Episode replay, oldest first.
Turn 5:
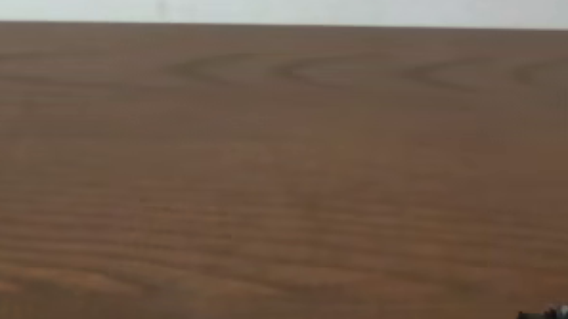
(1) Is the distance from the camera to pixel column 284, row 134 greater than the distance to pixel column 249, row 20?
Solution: No.
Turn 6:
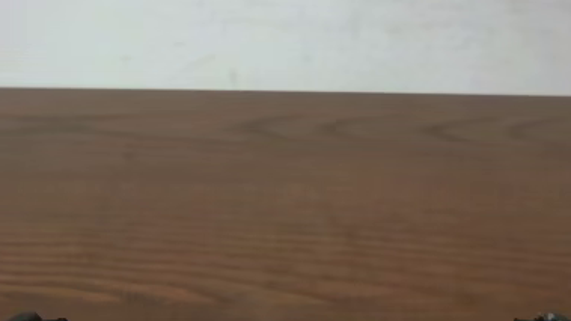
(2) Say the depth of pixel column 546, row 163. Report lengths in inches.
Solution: 18.8
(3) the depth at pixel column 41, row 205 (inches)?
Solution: 16.1
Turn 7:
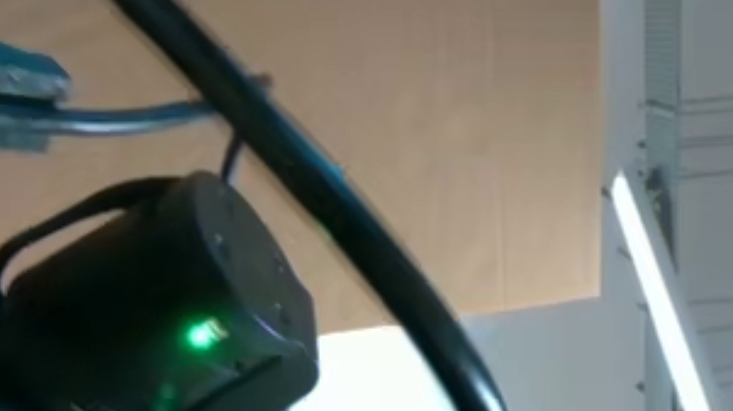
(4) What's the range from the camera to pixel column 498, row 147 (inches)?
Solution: 33.7
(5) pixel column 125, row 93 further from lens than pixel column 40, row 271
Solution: Yes.
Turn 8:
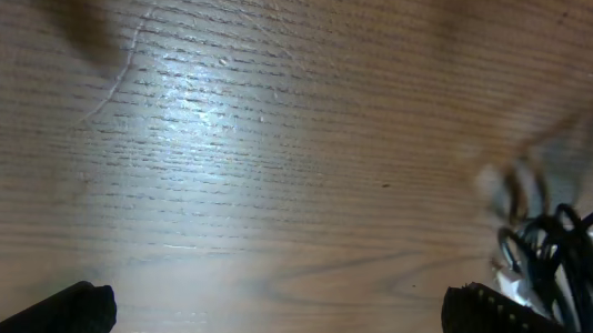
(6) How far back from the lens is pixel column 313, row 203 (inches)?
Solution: 6.8
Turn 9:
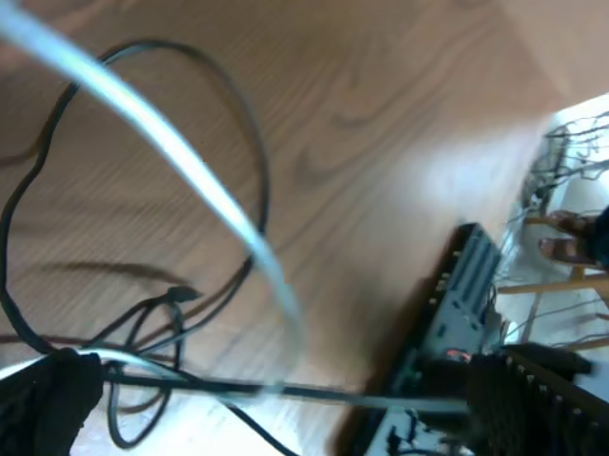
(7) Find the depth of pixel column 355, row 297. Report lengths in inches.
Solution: 15.5
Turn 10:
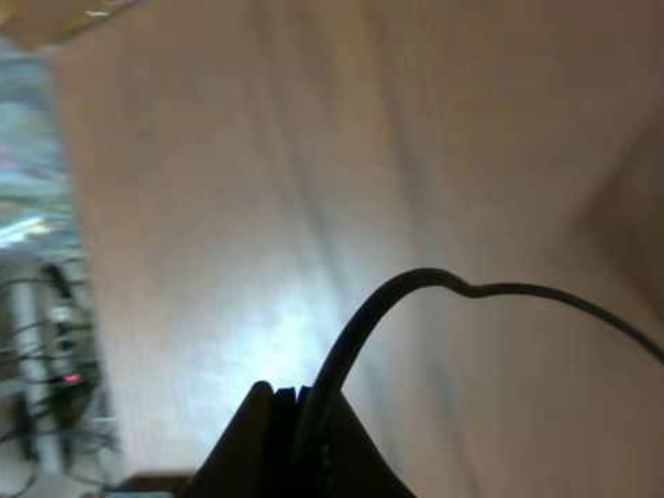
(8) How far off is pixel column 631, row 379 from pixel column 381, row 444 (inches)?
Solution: 5.5
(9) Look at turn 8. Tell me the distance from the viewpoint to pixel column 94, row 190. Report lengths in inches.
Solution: 5.5
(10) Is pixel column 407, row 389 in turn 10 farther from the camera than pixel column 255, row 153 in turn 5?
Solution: No.
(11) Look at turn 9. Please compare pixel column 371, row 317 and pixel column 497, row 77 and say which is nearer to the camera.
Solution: pixel column 371, row 317
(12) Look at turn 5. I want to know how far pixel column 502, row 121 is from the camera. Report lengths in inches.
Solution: 19.0
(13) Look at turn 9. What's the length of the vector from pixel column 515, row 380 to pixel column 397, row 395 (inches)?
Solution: 12.4
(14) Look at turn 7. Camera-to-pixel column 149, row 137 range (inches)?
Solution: 32.5
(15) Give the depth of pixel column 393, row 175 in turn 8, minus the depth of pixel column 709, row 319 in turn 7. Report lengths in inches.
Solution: -113.7
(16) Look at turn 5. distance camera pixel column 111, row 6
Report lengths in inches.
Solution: 23.5
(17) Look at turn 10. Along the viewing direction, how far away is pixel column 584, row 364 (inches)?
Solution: 9.7
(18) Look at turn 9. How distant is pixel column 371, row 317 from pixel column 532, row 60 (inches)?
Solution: 20.6
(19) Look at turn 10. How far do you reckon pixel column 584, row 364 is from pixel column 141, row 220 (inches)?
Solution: 11.7
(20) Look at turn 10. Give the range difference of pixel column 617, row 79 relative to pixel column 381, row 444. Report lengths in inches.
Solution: -1.6
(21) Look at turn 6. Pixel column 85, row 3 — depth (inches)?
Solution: 22.7
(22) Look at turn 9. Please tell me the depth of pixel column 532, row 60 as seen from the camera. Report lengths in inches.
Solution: 25.9
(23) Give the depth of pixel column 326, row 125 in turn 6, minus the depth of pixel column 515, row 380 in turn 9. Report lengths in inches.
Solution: 17.9
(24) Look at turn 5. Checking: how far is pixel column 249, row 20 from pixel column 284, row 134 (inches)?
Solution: 8.1
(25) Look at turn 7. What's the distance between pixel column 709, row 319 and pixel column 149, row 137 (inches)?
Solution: 110.5
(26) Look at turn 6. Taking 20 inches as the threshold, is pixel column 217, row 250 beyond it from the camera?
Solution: No.
